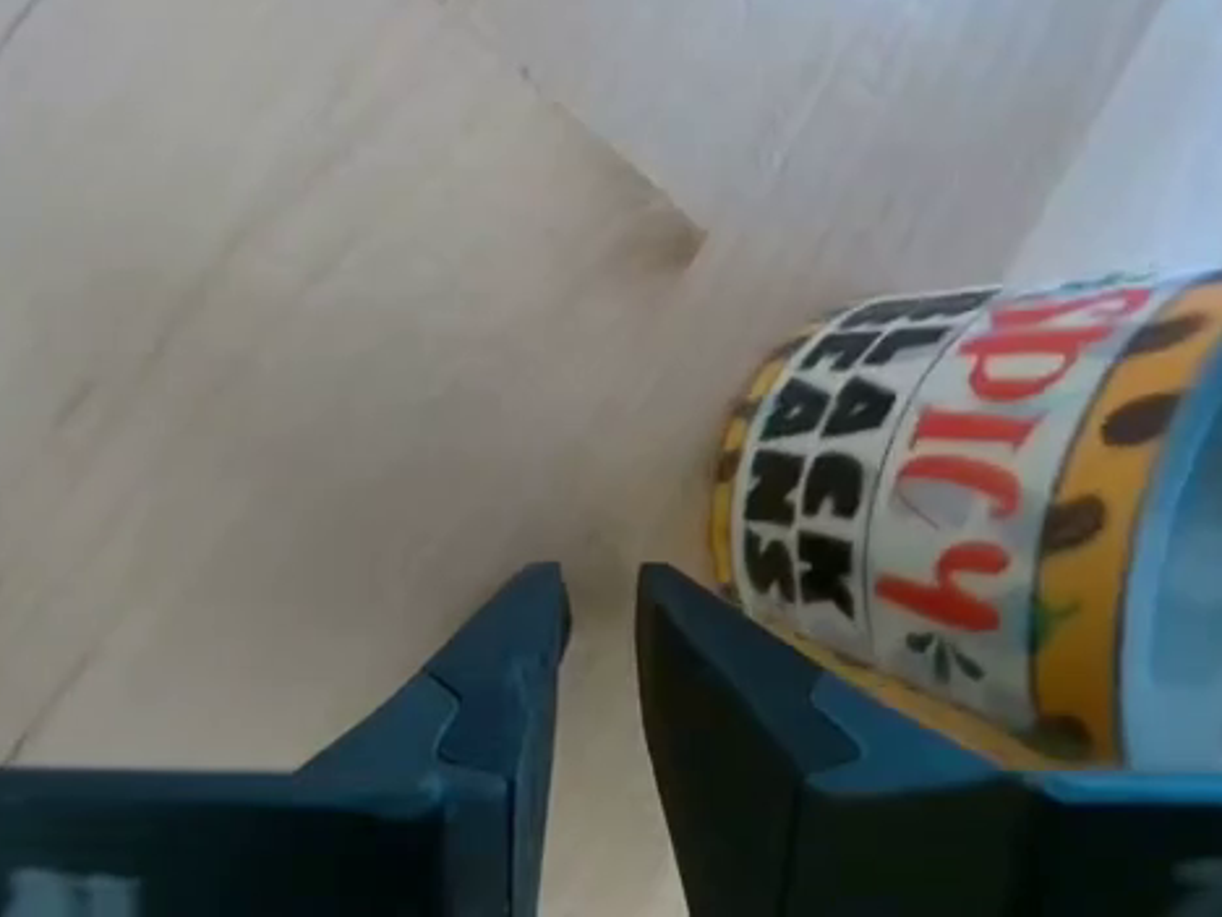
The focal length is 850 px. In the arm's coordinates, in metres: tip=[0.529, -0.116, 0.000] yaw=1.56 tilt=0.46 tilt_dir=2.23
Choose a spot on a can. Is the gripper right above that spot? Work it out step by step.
Can: at (1003, 515)
Going straight down, the gripper lands at: (586, 602)
Offset right in the image: about 0.015 m
Offset up in the image: about 0.016 m
Image right, in the arm's axes = (cos(yaw), sin(yaw)) = (cos(1.56), sin(1.56)) = (0.011, 1.000)
Image up, in the arm's axes = (-sin(yaw), cos(yaw)) = (-1.000, 0.011)
Move = offset right * image right + offset up * image up = 0.015 * (0.011, 1.000) + 0.016 * (-1.000, 0.011) = (-0.016, 0.015) m
New position = tip + move = (0.529, -0.116) + (-0.016, 0.015) = (0.513, -0.101) m
Length of the move = sqrt((-0.016)^2 + 0.015^2) = 0.022 m
Lined up (within 0.02 m)? 0.022 >= 0.02, so no
